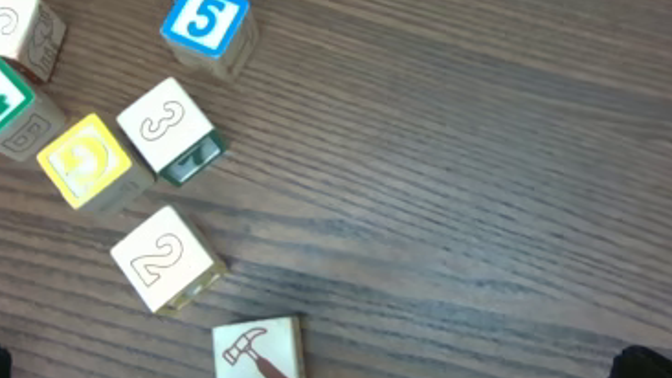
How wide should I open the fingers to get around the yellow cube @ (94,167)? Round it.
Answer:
3 cm
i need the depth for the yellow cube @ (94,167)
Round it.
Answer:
24 cm
